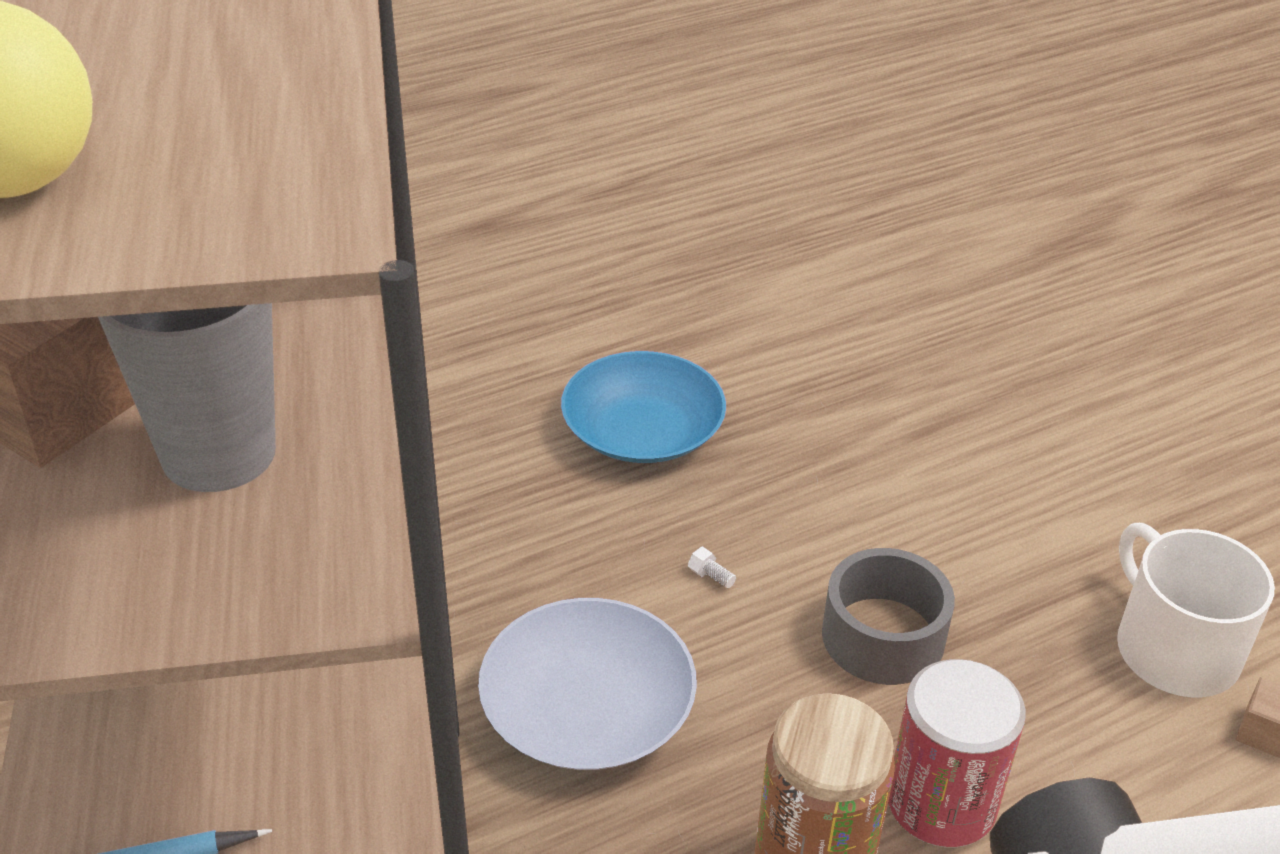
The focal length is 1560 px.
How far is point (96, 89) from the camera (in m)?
0.61
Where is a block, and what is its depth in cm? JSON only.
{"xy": [56, 386], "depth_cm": 70.7}
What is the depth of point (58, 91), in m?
0.52
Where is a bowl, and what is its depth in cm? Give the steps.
Location: (587, 683)
Edge pixels: (479, 684), (695, 684)
Apparent size = 695 − 479 = 216 px
Actual size ≈ 15.1 cm
Depth = focal length × actual size / apparent size = 1560 × 15.1 / 216 = 109.1 cm
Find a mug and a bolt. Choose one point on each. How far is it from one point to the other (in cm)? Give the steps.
Mug: at (1197, 587), depth ≈ 116.9 cm
Bolt: at (710, 567), depth ≈ 119.2 cm
Difference across the image ≈ 36.5 cm
Depth difference = 119.2 − 116.9 = 2.3 cm
Distance = √(difference across the image² + depth difference²) = √(36.5² + 2.3²) = 36.6 cm
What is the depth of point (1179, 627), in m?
1.08
